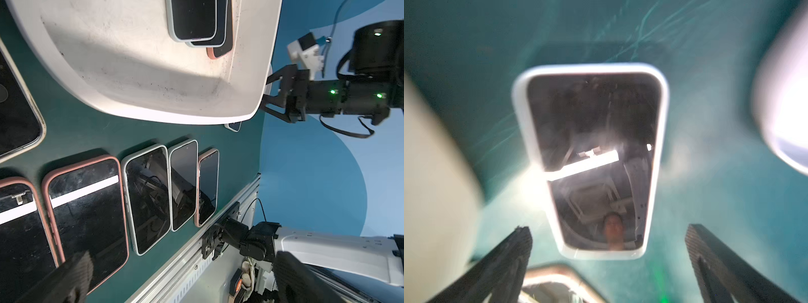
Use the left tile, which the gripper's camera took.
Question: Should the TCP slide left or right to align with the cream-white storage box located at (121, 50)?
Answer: left

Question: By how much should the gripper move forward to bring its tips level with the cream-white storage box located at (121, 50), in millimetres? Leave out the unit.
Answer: 155

